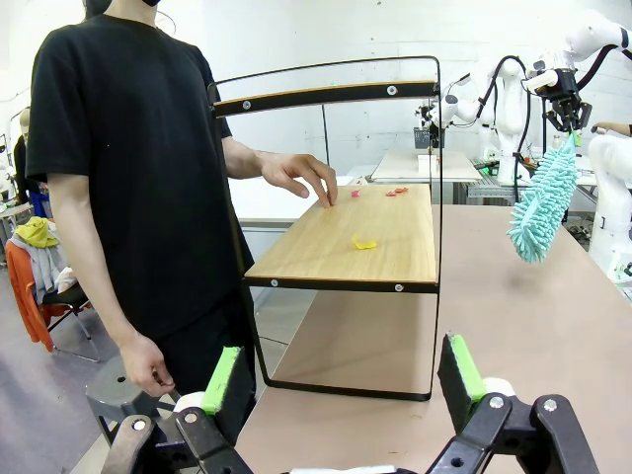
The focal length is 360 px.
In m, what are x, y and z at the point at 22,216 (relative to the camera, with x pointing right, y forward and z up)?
(-1.765, 1.551, 0.225)

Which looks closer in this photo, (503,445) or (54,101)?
(503,445)

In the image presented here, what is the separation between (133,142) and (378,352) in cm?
46.0

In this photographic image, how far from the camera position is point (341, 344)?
50.3cm

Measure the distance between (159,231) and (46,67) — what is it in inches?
12.03

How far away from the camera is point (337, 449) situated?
333 millimetres

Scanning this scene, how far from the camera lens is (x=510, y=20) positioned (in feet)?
8.039

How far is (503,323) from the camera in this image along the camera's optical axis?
495 mm

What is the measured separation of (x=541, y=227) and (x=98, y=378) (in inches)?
53.35

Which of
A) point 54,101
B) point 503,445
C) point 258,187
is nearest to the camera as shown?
point 503,445

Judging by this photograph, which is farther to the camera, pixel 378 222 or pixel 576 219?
pixel 576 219

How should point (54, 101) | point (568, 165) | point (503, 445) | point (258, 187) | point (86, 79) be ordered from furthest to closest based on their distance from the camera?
point (258, 187)
point (568, 165)
point (86, 79)
point (54, 101)
point (503, 445)

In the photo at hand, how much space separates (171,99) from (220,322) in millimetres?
419

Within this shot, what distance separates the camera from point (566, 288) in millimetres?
550

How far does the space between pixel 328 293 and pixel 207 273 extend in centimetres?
21.8

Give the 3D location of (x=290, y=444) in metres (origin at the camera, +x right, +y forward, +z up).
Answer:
(-0.035, 0.344, -0.203)

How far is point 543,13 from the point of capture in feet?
7.617

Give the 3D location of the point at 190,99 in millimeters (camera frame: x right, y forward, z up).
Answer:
(-234, 557, 274)

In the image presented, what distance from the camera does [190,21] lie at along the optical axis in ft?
5.042

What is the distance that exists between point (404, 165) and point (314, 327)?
5.453 ft

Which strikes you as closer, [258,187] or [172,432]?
[172,432]

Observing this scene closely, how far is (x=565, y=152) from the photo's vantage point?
57.2 cm

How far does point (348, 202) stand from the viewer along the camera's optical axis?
577 mm
